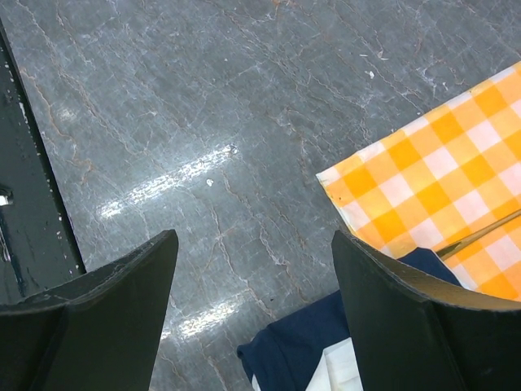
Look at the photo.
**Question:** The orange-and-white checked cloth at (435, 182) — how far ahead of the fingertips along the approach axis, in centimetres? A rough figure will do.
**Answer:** 13 centimetres

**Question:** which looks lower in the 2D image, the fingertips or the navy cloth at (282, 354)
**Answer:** the navy cloth at (282, 354)

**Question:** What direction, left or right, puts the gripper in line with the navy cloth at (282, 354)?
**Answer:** right

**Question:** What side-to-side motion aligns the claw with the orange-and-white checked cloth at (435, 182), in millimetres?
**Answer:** right 173 millimetres

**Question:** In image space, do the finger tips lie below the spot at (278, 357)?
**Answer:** no

